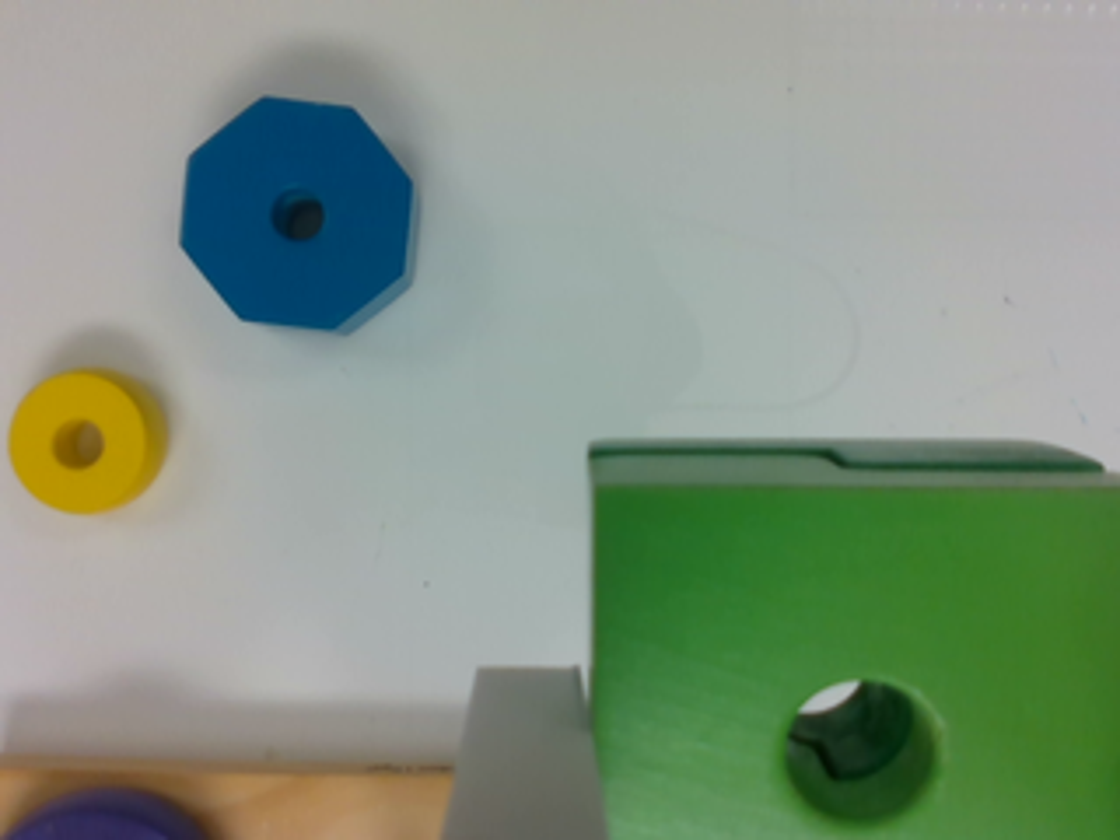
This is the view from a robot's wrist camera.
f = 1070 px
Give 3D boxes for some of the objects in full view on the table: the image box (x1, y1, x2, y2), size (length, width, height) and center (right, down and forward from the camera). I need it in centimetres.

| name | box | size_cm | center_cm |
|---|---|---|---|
| blue octagonal block | [182, 98, 413, 332] | [7.0, 6.9, 2.8] | [-8.2, -6.5, 35.0] |
| yellow round ring | [10, 371, 168, 514] | [4.6, 4.4, 1.8] | [-15.3, 0.7, 35.4] |

